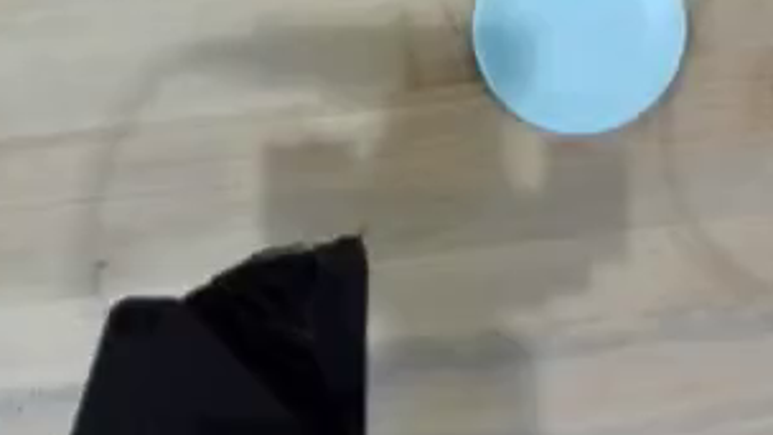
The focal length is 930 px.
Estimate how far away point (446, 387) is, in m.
0.52
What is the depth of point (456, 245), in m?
0.51
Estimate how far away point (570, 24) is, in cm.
50.1
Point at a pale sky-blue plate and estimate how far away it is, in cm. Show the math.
Position in the image: (581, 31)
Opposite edges: (474, 26), (685, 26)
Size in pixels = 685 - 474 = 211 px
Real size ~ 11.4 cm
Distance = focal length * real size / size in pixels = 930 * 11.4 / 211 = 50.2 cm
